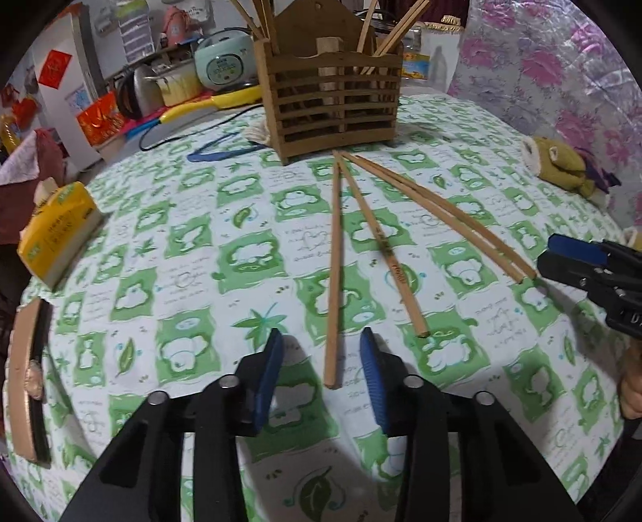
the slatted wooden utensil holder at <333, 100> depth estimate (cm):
20.4
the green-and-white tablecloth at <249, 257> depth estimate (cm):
16.1
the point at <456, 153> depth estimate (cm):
24.9
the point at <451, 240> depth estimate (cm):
16.6
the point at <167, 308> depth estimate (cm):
13.8
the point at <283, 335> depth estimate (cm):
12.8
